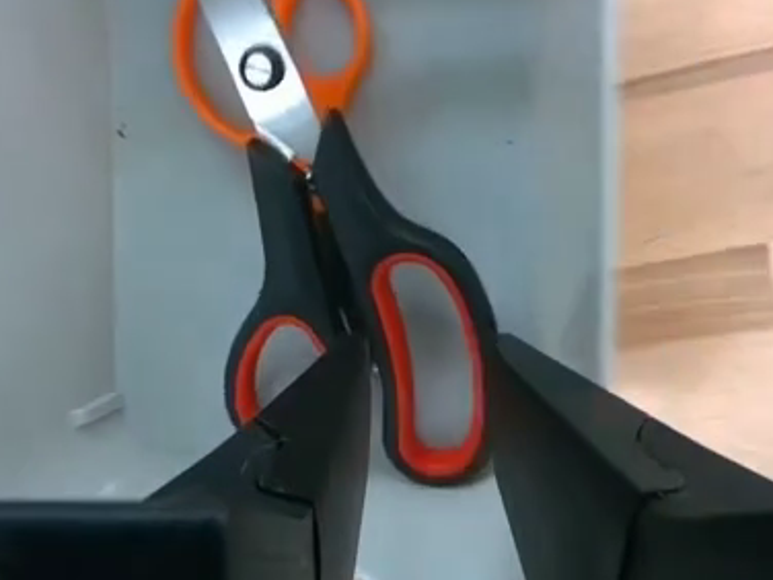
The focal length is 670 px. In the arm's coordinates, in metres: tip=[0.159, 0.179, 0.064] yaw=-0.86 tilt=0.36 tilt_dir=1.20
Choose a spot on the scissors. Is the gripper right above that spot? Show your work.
Scissors: pixel (354, 239)
Going straight down, the gripper lands at: (454, 300)
Error right in the image ≈ -0.021 m
Error up in the image ≈ 0.018 m
Image right, in the arm's axes = (cos(yaw), sin(yaw)) = (cos(-0.86), sin(-0.86)) = (0.652, -0.758)
Image up, in the arm's axes = (-sin(yaw), cos(yaw)) = (0.758, 0.652)
Move = error right × image right + error up × image up = -0.021 × (0.652, -0.758) + 0.018 × (0.758, 0.652) = (0.000, 0.028) m
Goal = tip + move = (0.159, 0.179) + (0.000, 0.028) = (0.159, 0.207) m
Length of the move = √(0.000² + 0.028²) = 0.028 m
Lined up (within 0.02 m)? 0.028 ≥ 0.02, so no
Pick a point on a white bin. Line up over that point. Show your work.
White bin: pixel (107, 216)
Going straight down, the gripper lands at: (454, 300)
Error right in the image ≈ -0.103 m
Error up in the image ≈ 0.024 m
Image right, in the arm's axes = (cos(yaw), sin(yaw)) = (cos(-0.86), sin(-0.86)) = (0.652, -0.758)
Image up, in the arm's axes = (-sin(yaw), cos(yaw)) = (0.758, 0.652)
Move = error right × image right + error up × image up = -0.103 × (0.652, -0.758) + 0.024 × (0.758, 0.652) = (-0.049, 0.094) m
Goal = tip + move = (0.159, 0.179) + (-0.049, 0.094) = (0.110, 0.273) m
Length of the move = √((-0.049)² + 0.094²) = 0.106 m
Already lined up (within 0.02 m)? 0.106 ≥ 0.02, so no
